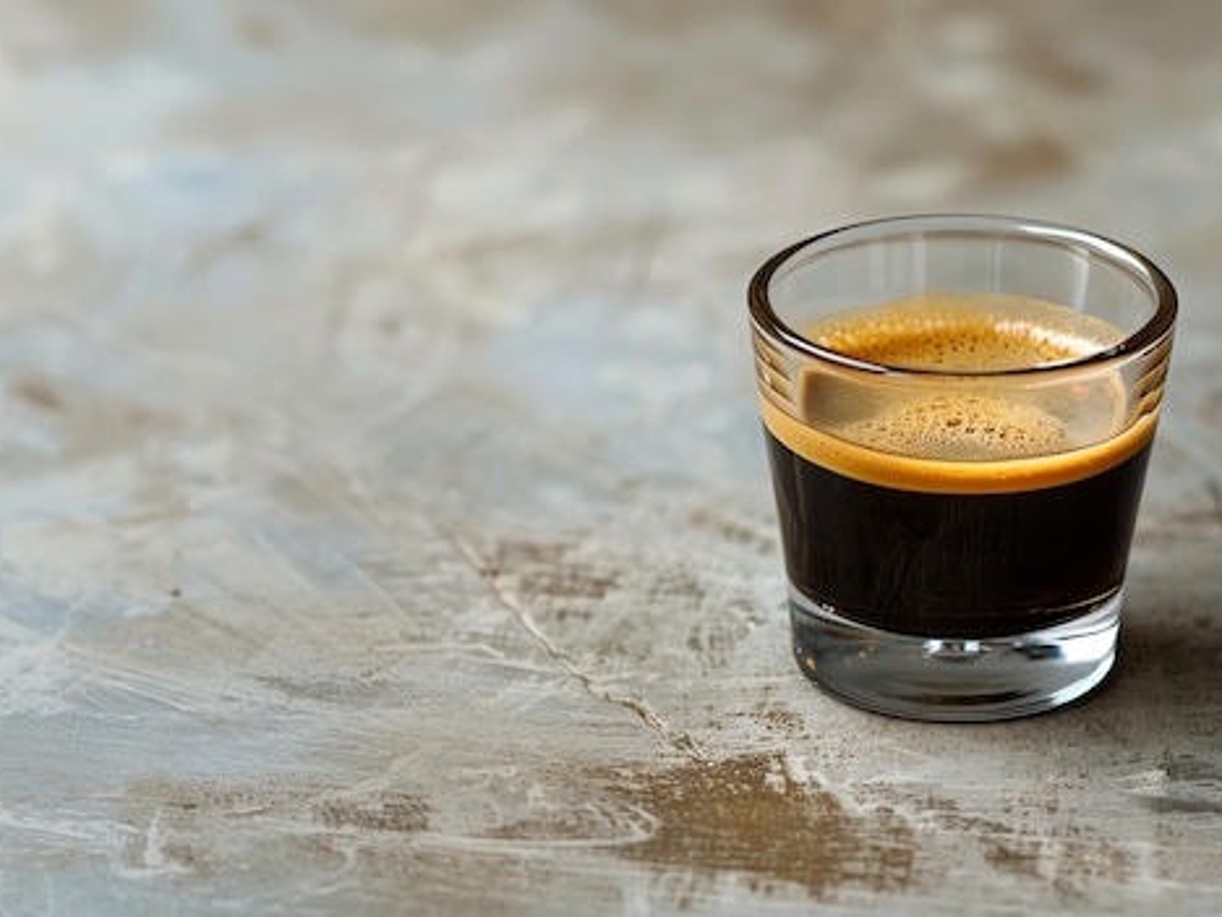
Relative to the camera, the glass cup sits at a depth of 51 centimeters.
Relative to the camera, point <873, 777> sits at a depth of 52 centimeters.
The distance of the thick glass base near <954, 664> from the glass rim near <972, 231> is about 7 centimeters.
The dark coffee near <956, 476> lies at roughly 51 centimeters from the camera.
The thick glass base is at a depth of 53 centimeters.
